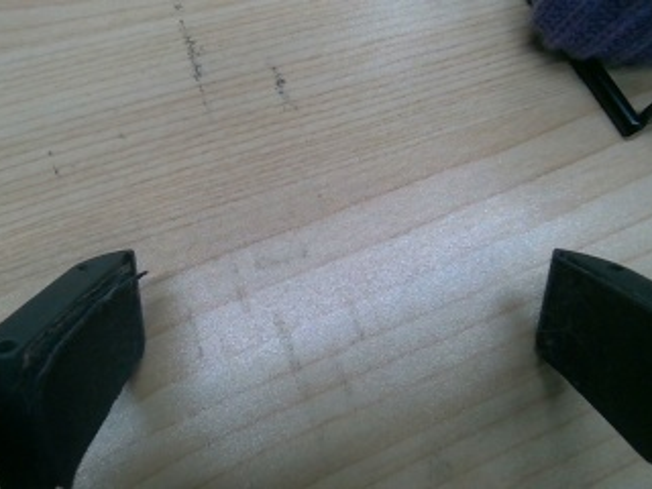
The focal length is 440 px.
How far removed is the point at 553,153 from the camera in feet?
0.400

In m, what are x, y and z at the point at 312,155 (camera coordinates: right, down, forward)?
(-0.004, -0.024, 0.118)

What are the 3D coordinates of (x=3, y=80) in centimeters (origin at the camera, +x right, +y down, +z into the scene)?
(-9.4, -4.8, 12.1)

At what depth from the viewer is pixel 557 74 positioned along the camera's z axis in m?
0.131

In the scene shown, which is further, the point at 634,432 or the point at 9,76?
the point at 9,76

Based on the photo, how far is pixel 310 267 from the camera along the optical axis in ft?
0.356

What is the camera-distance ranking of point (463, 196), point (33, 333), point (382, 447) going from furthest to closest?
point (463, 196) → point (382, 447) → point (33, 333)

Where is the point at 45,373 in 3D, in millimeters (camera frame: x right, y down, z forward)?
(-39, 18, 58)

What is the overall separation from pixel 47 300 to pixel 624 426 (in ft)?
0.301

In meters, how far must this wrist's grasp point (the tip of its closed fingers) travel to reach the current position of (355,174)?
0.027

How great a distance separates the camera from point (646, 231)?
116 millimetres

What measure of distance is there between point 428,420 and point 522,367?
2.5cm

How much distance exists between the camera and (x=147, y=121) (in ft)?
0.391

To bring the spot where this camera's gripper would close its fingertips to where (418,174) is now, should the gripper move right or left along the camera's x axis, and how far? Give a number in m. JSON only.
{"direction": "right", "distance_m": 0.023}

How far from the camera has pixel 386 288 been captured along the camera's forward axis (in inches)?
4.24

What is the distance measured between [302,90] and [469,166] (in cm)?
5.0

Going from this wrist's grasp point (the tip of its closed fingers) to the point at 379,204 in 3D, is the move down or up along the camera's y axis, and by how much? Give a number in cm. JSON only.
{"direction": "up", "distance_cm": 1.8}

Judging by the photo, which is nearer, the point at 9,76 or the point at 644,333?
the point at 644,333

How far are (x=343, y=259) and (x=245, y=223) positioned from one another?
26 mm

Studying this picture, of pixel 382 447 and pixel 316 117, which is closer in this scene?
pixel 382 447

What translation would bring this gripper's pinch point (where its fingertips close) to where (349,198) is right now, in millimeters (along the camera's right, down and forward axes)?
(5, -19, 1)

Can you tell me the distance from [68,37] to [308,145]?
0.081 metres

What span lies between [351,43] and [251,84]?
3.2 cm

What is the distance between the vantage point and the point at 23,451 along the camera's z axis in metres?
0.057

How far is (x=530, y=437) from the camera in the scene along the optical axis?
3.88 inches

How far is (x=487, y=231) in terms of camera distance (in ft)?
0.373

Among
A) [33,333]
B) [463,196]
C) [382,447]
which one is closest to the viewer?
[33,333]
